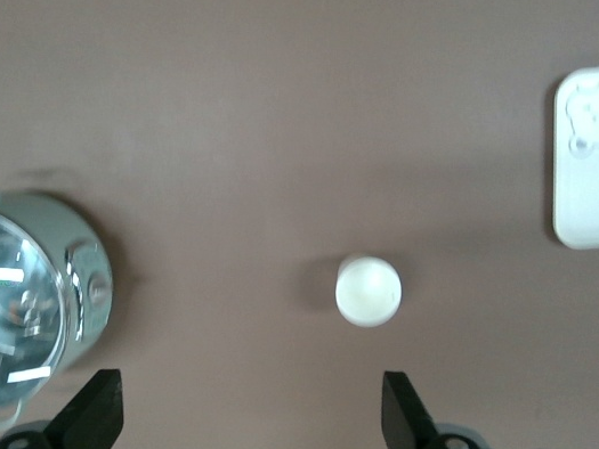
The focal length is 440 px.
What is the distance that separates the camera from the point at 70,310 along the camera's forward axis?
0.487 meters

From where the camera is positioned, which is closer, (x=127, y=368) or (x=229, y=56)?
(x=229, y=56)

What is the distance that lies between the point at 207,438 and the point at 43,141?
48.0 centimetres

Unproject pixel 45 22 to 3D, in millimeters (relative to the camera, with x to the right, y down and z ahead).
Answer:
(-330, -263, 557)

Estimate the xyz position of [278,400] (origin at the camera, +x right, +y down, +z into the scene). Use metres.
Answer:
(-0.030, 0.254, 0.633)

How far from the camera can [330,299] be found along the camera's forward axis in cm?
61.1

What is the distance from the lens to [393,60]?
566 millimetres

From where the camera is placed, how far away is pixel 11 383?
1.682 ft

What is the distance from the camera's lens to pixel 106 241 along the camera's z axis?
1.968 ft

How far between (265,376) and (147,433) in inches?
7.88

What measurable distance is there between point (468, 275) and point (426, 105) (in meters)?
0.233

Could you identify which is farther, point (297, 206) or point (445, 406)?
point (445, 406)

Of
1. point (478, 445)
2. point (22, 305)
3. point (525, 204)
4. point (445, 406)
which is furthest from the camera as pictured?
point (445, 406)

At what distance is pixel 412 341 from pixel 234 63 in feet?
1.459

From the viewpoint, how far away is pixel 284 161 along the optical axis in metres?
0.584

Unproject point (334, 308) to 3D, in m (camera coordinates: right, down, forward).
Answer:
(0.048, 0.116, 0.613)

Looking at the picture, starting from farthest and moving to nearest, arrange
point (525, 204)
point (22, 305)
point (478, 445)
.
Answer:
1. point (525, 204)
2. point (22, 305)
3. point (478, 445)

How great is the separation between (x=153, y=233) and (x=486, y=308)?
46.7cm

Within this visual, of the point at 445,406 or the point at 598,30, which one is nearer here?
the point at 598,30

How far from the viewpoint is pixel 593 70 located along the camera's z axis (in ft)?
1.857

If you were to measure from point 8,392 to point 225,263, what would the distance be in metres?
0.302

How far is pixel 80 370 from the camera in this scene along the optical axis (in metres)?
0.628

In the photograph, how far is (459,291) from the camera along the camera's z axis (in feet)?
2.000
